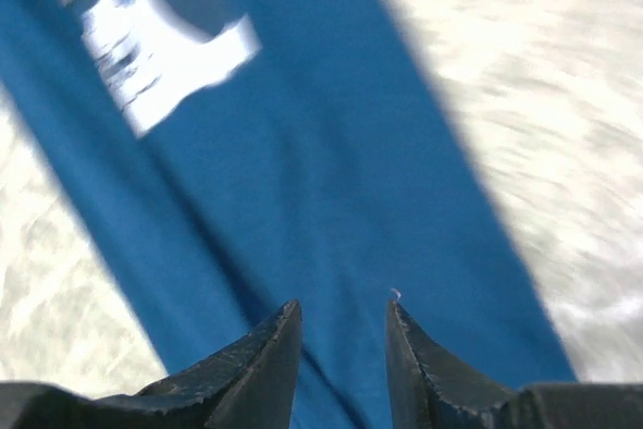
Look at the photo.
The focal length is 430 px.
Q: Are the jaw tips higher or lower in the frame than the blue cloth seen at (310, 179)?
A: Lower.
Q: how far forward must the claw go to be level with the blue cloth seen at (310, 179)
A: 10.7 centimeters.
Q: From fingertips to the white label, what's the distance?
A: 20.8 centimeters.
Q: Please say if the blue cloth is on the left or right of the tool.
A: Left.
